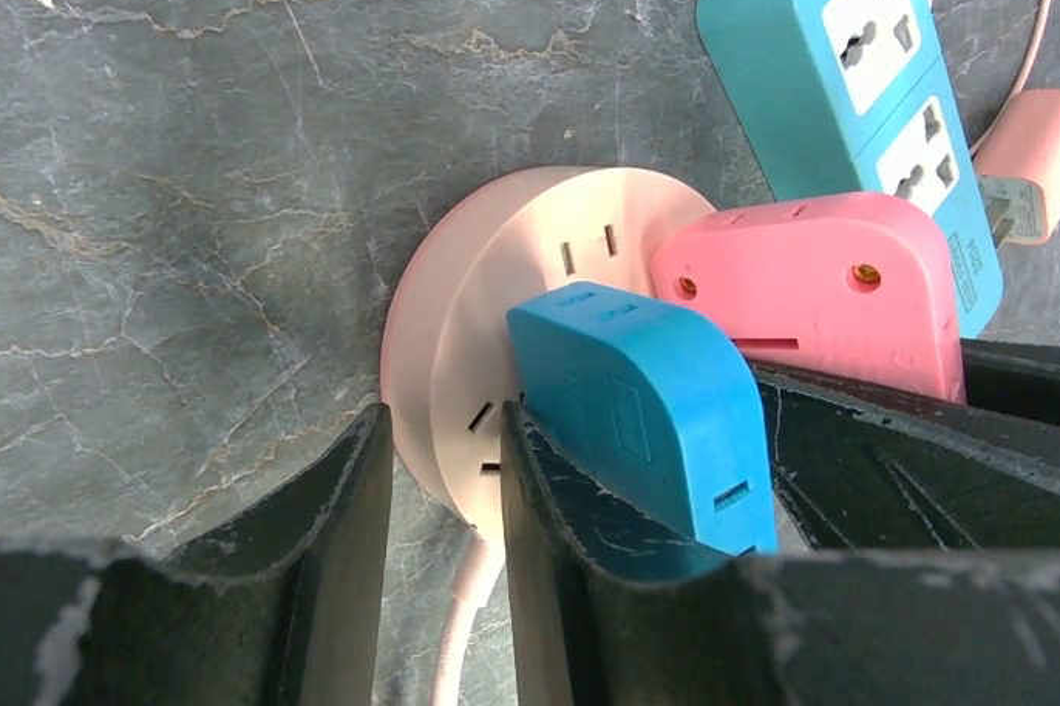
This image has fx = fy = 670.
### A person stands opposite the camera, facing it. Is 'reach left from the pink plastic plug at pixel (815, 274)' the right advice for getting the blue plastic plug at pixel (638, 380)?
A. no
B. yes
A

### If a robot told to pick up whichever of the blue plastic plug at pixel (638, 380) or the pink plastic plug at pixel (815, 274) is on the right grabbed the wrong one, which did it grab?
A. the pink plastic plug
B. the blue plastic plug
B

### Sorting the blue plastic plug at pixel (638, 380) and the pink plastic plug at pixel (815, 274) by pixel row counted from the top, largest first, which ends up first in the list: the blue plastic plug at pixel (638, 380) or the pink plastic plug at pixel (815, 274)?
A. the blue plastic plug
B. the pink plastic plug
A

